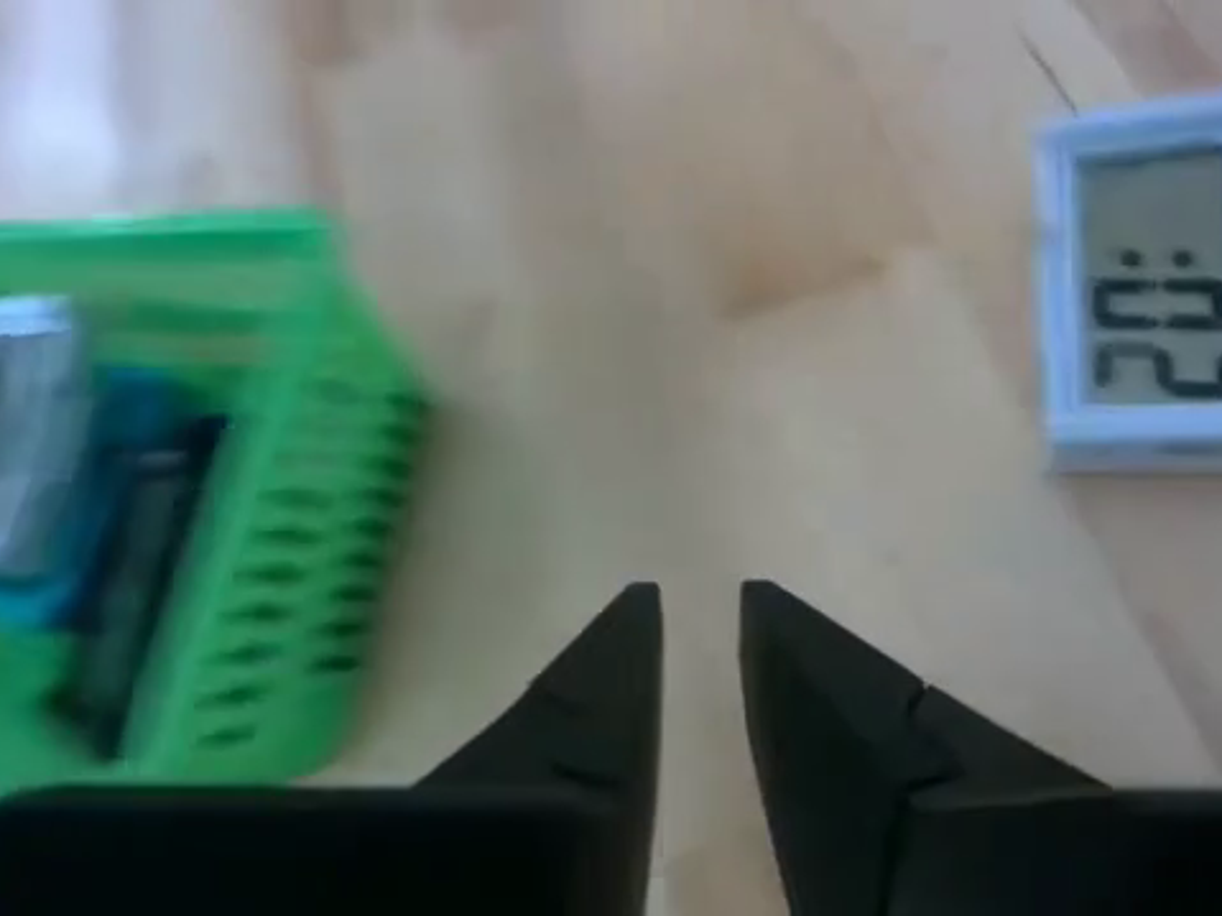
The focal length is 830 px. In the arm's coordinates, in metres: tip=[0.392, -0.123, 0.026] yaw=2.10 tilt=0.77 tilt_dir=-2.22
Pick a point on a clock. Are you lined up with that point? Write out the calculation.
Clock: pixel (1167, 281)
Spot straight below the gripper: (769, 651)
Offset right in the picture ~ 0.069 m
Offset up in the picture ~ 0.053 m
Picture right, in the arm's axes = (cos(yaw), sin(yaw)) = (cos(2.10), sin(2.10)) = (-0.505, 0.863)
Picture up, in the arm's axes = (-sin(yaw), cos(yaw)) = (-0.863, -0.505)
Move = offset right * picture right + offset up * picture up = 0.069 * (-0.505, 0.863) + 0.053 * (-0.863, -0.505) = (-0.081, 0.033) m
New position = tip + move = (0.392, -0.123) + (-0.081, 0.033) = (0.311, -0.090) m
Distance to move = sqrt((-0.081)**2 + 0.033**2) = 0.087 m
Lined up (within 0.02 m)? 0.087 >= 0.02, so no
